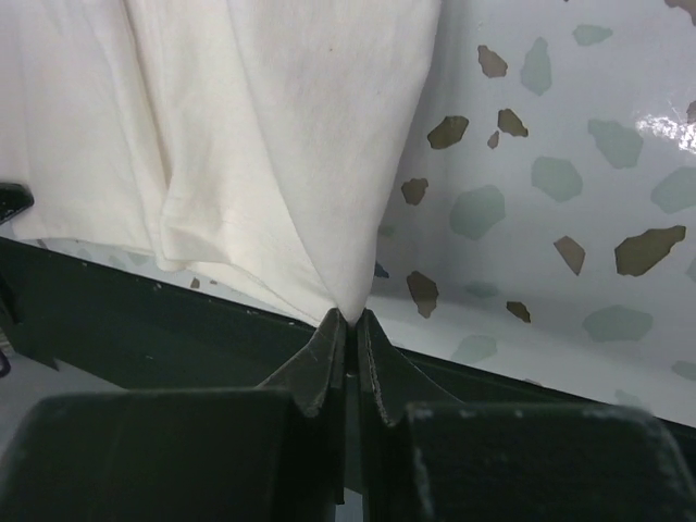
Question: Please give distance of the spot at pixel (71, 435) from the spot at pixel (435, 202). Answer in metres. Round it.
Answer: around 0.13 meters

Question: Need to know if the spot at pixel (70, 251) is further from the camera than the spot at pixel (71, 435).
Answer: yep

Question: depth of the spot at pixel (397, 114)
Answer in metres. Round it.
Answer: around 0.12 meters

